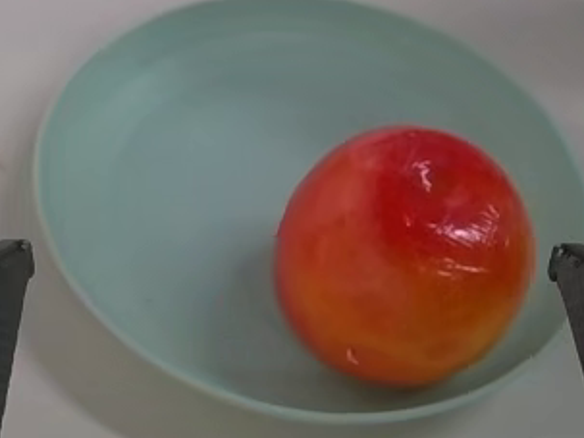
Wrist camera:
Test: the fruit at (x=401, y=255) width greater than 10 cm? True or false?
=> false
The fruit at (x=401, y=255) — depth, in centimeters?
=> ~19.8 cm
